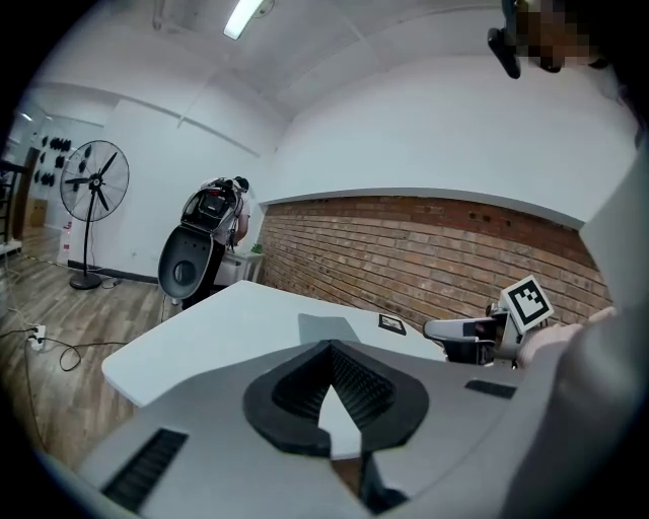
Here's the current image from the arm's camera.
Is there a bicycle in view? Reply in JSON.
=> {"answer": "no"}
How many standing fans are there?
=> There is one standing fan.
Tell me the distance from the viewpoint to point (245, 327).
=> Approximately 31.5 cm.
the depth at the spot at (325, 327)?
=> Approximately 43.7 cm.
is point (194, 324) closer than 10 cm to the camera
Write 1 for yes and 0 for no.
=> 0
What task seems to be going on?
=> Holding a gripper over a table
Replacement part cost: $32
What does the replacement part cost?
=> The replacement part costs $32.
